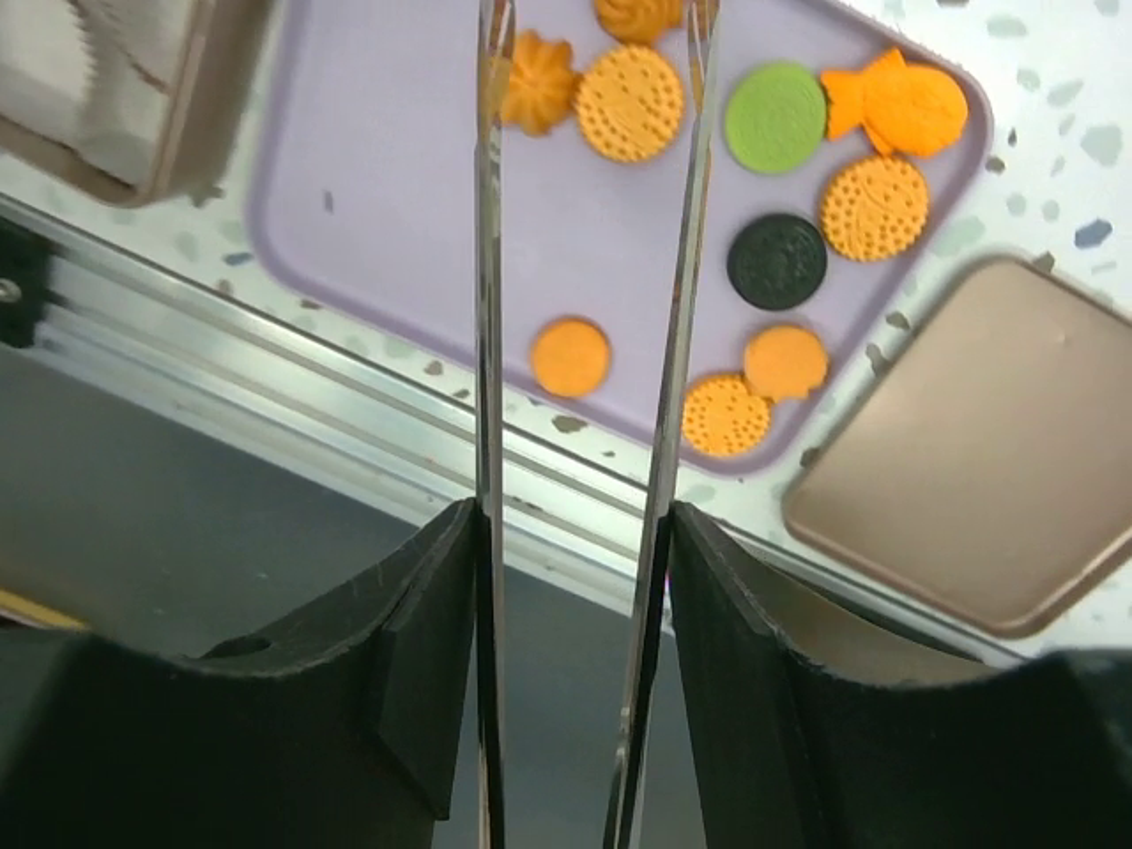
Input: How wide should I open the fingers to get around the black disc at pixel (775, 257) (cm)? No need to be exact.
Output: approx. 5 cm
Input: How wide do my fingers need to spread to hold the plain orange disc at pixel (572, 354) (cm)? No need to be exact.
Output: approx. 4 cm
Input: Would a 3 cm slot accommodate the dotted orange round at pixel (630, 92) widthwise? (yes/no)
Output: no
